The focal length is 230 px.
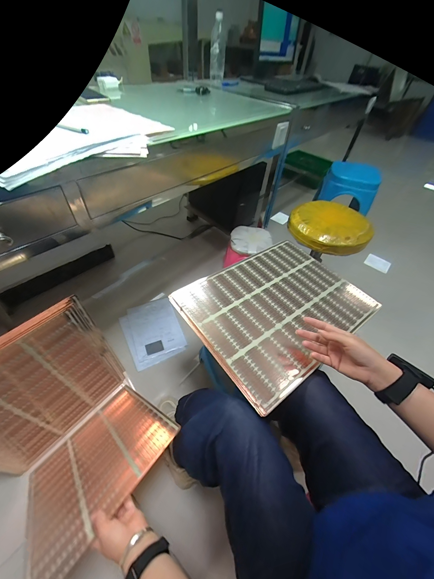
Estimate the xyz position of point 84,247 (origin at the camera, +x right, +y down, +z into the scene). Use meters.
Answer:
(-0.669, -0.213, 1.159)

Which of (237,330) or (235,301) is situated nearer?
(237,330)

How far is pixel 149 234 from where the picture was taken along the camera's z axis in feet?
4.812

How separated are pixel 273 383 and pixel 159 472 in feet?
1.762

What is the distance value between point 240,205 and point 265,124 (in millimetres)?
469

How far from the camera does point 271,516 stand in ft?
1.147

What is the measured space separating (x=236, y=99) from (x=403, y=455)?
1.493 meters

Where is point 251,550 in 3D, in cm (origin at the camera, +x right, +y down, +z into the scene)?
(5.3, 39.7, 33.7)

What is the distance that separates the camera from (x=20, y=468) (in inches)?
25.81

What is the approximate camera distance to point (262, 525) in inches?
13.62

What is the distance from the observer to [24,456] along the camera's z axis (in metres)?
0.656

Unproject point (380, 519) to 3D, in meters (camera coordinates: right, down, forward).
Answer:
(0.203, 0.285, 0.275)

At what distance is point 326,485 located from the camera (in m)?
0.445

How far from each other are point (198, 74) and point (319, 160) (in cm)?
154.3

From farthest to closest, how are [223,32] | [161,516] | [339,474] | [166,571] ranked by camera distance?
[223,32] > [161,516] > [339,474] > [166,571]

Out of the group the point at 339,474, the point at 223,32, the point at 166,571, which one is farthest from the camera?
the point at 223,32

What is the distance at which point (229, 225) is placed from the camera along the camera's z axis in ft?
4.961

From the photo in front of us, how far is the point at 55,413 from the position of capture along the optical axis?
0.749 metres

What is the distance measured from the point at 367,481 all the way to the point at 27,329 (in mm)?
748

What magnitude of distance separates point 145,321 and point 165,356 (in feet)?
0.678

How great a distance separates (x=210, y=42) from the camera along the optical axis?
1.053 meters

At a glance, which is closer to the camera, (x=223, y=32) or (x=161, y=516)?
(x=161, y=516)

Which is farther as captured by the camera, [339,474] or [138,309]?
[138,309]
